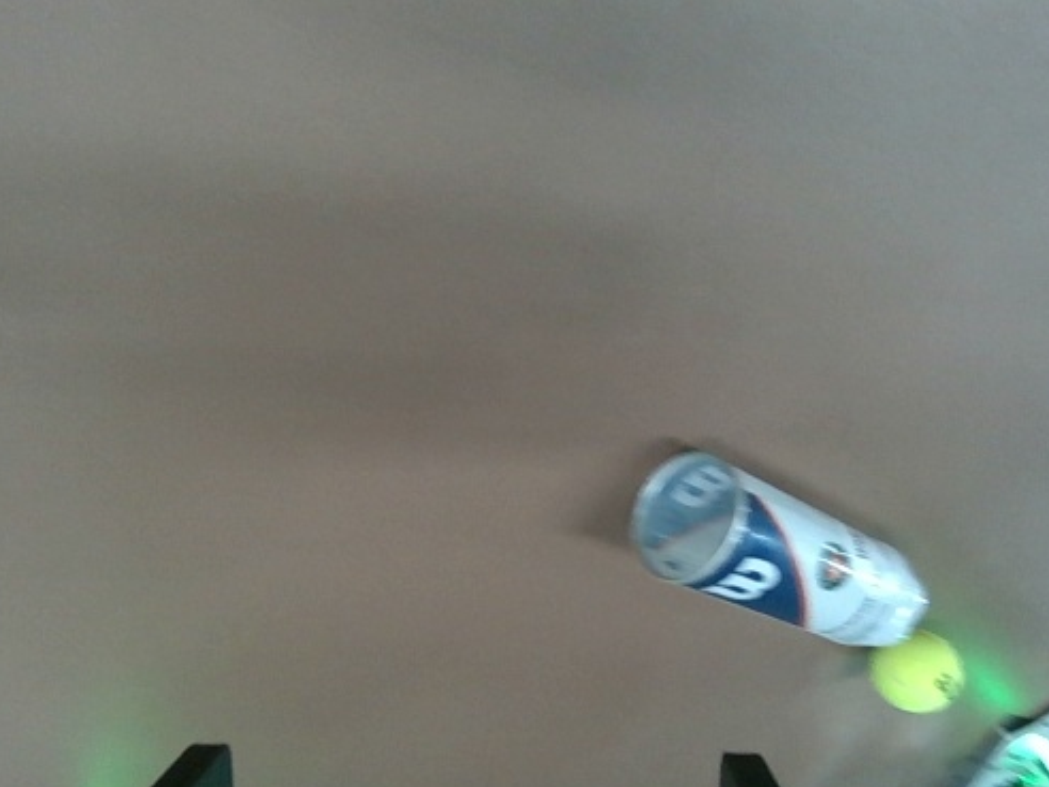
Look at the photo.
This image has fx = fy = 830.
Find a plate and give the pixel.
I don't see a plate.
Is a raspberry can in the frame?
no
Find the can and give the pixel.
[777, 555]
